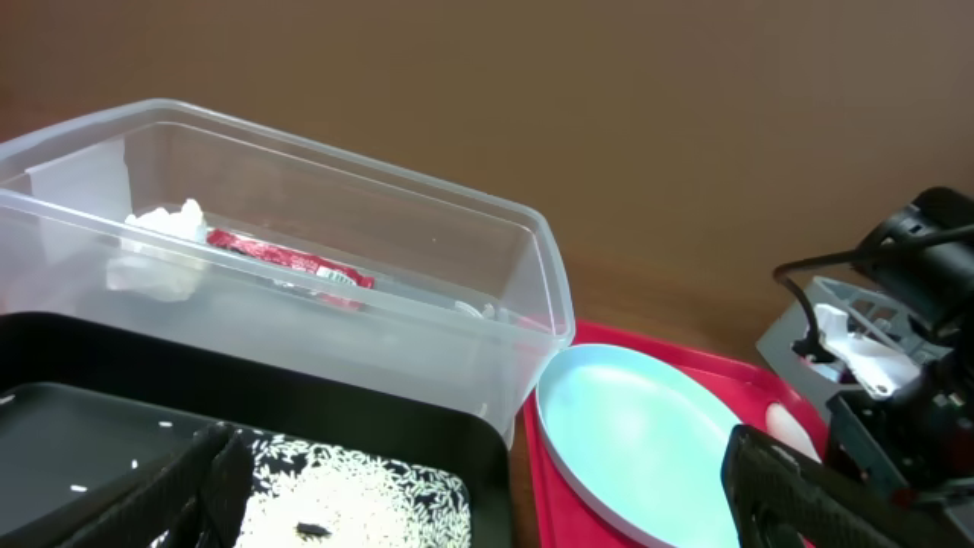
Moving straight along its axis, the tool tip reaches the level of the plate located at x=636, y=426 after twenty-two centimetres.
Along the tool axis, the white tissue located at x=149, y=271 sits beyond the tool tip by fifteen centimetres.
The lateral move that lines the hand up with the plate is eleven centimetres right.
